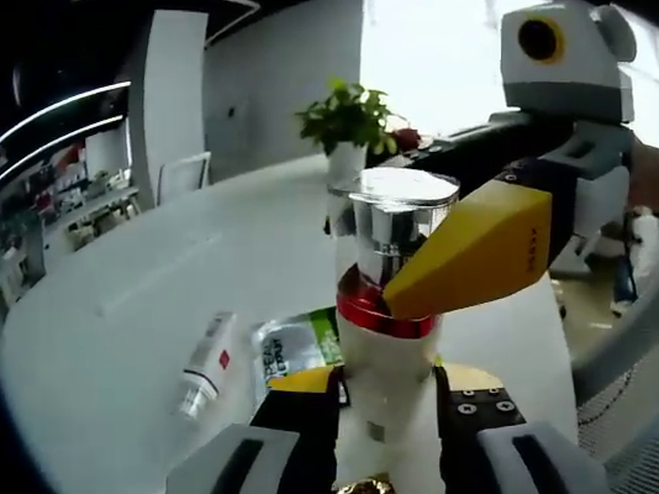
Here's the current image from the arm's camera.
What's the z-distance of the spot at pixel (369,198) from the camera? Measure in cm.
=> 7.1 centimeters
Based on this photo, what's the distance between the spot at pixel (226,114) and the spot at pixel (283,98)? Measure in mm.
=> 819 millimeters
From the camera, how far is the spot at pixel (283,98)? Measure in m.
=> 2.308 meters
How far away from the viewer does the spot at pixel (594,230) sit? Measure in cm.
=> 5.2 centimeters
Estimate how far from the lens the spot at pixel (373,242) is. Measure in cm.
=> 7.5 centimeters
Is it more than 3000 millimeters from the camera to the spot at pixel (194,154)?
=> No
